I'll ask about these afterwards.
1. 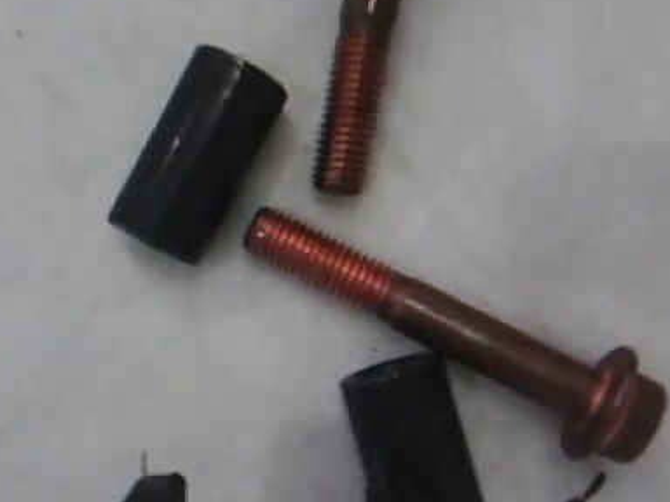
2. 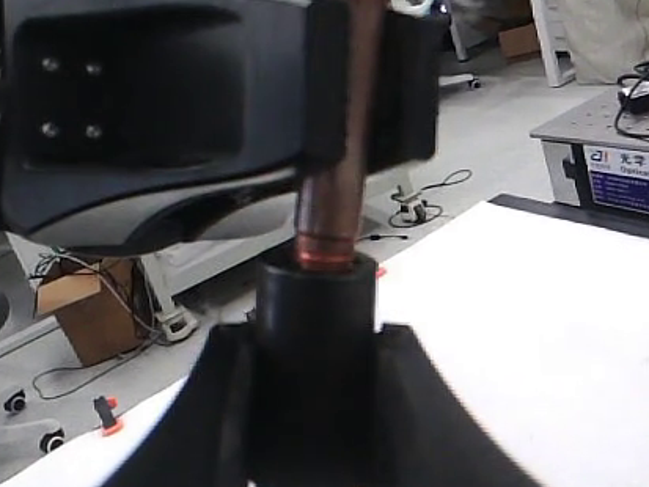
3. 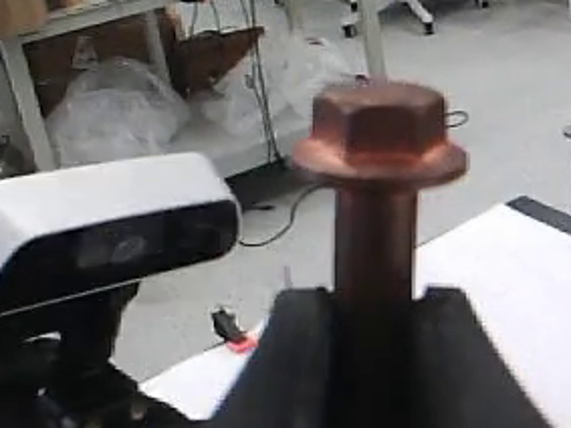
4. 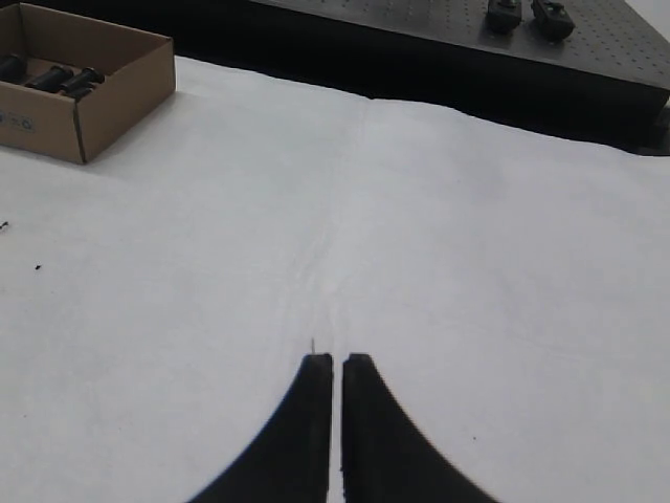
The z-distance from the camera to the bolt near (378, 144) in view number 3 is 95mm.
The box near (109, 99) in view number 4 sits 387mm from the camera.
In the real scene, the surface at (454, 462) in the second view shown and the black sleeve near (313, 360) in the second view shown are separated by 27mm, point to point.
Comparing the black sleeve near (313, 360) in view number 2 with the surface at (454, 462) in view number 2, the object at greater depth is the black sleeve near (313, 360) in view number 2.
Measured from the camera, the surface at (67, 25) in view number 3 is 2492mm away.
